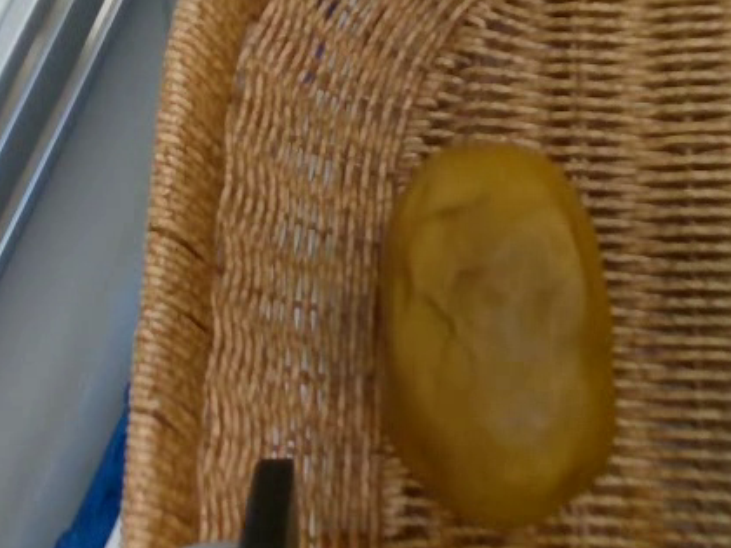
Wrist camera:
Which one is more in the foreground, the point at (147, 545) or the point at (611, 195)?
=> The point at (147, 545).
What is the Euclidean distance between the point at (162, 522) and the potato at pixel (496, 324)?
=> 87 millimetres.
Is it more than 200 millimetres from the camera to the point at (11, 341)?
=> Yep.
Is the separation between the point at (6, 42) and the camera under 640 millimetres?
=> Yep.
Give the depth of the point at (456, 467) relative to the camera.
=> 235 millimetres.
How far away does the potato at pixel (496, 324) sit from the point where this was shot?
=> 237 millimetres.
